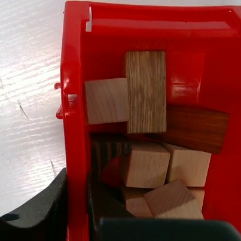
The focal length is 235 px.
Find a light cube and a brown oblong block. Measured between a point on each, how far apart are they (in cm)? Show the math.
Light cube: at (106, 100), depth ~ 15.7 cm
Brown oblong block: at (145, 90), depth ~ 15.7 cm
Offset in the image plane ~ 2.7 cm
Depth offset = 15.7 - 15.7 = 0.0 cm
Straight-line distance = sqrt(offset in the image plane**2 + depth offset**2) = sqrt(2.7**2 + 0.0**2) = 2.7 cm
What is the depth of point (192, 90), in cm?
18.7
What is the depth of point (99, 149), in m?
0.17
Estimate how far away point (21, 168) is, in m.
0.21
